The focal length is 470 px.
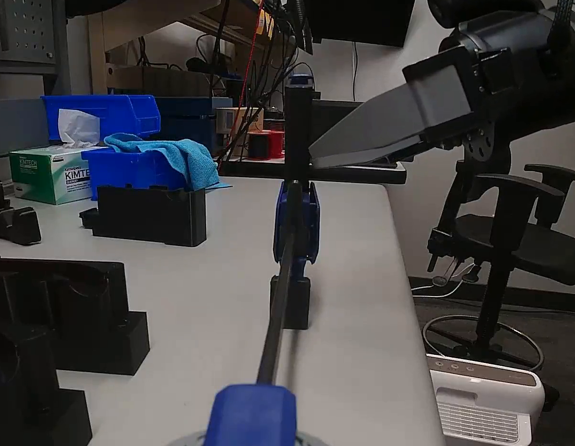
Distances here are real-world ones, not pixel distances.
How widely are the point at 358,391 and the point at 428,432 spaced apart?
4.5cm

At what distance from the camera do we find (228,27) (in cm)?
163.5

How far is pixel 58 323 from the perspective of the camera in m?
0.252

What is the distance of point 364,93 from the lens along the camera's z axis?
2.518 m

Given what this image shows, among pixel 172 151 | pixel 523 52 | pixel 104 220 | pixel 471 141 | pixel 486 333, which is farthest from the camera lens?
pixel 486 333

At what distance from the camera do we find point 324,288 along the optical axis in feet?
1.296

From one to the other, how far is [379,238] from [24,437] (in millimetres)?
464

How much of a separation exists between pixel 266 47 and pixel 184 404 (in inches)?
68.13

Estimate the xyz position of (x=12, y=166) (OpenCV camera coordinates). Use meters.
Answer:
(-0.444, -0.102, 0.722)

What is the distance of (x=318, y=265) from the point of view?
455 mm

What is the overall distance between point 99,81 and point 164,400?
1157mm

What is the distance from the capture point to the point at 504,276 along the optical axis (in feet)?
5.271

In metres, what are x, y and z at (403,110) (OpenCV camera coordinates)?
(0.059, -0.057, 0.244)

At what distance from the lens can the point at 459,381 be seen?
3.537 feet

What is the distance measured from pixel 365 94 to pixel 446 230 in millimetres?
1078

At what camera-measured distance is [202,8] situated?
3.669 feet

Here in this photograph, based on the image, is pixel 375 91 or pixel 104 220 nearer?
pixel 104 220

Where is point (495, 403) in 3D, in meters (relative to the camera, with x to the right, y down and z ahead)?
(0.506, 0.418, 1.056)

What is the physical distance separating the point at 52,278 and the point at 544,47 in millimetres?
303

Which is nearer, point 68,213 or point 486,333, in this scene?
point 68,213

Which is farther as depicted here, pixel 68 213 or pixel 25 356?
pixel 68 213

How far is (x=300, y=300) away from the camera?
1.015 ft

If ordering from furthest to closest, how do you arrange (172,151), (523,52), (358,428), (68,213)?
(172,151) > (68,213) > (523,52) > (358,428)
